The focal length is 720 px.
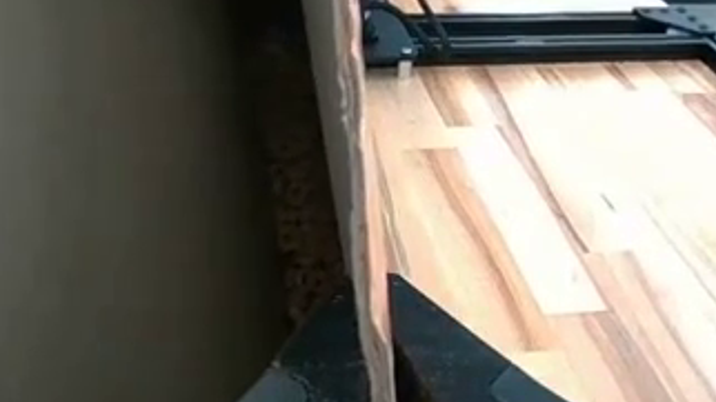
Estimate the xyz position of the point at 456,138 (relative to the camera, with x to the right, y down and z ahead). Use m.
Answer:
(0.078, -0.050, 0.585)

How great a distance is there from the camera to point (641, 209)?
533mm

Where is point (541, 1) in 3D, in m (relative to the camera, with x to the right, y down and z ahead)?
(0.199, -0.219, 0.798)

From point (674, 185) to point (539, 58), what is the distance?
198mm

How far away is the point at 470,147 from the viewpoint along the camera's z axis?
578 mm

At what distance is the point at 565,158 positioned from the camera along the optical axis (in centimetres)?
57.6

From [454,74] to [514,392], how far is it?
616 millimetres

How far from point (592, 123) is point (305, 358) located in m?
0.587

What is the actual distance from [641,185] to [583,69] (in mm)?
179

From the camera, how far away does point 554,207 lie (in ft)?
1.726

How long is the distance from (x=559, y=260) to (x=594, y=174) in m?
0.112

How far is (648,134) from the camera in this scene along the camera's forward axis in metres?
0.616

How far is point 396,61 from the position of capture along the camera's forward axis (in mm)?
648

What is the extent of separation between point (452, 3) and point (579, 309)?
0.434 metres

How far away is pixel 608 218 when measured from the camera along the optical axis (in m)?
0.523

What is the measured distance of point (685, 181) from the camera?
1.864 feet

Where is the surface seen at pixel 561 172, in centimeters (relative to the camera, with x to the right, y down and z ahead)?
(15.4, -2.2, 56.2)

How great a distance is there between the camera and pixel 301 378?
72mm
